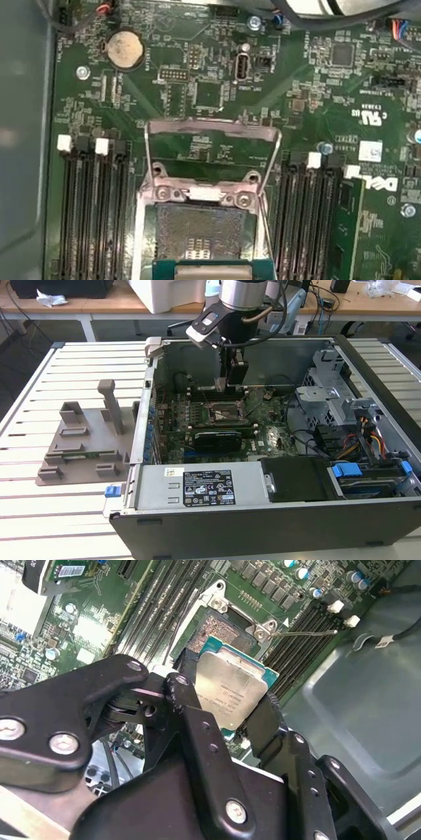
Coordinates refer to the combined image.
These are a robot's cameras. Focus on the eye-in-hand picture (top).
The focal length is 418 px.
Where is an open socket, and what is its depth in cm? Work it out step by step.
Location: (197, 235)
Edges: (136, 210), (267, 222)
Size in pixels = √((267 - 136)² + (222 - 210)²) = 132 px
Real size ≈ 7.6 cm
Depth = focal length × real size / size in pixels = 418 × 7.6 / 132 = 24.1 cm
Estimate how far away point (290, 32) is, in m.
0.236
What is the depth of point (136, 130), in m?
0.241
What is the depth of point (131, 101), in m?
0.239
